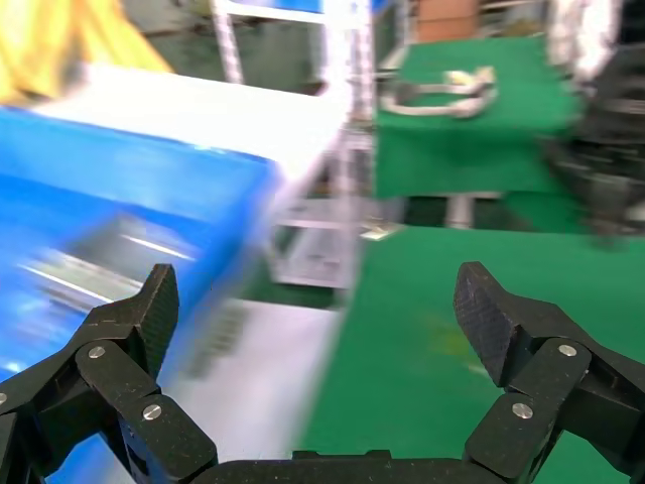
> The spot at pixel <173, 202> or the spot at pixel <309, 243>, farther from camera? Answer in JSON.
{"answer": "spot at pixel <309, 243>"}
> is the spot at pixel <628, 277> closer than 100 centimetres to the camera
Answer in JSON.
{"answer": true}
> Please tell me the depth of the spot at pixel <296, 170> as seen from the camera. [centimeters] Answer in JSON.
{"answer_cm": 46.7}
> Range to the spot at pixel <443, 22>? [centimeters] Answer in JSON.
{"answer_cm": 305.8}
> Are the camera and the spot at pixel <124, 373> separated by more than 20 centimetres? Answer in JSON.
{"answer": false}
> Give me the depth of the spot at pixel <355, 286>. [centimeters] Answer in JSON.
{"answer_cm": 70.9}
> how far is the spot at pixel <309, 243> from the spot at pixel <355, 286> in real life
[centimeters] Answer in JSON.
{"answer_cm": 137.7}
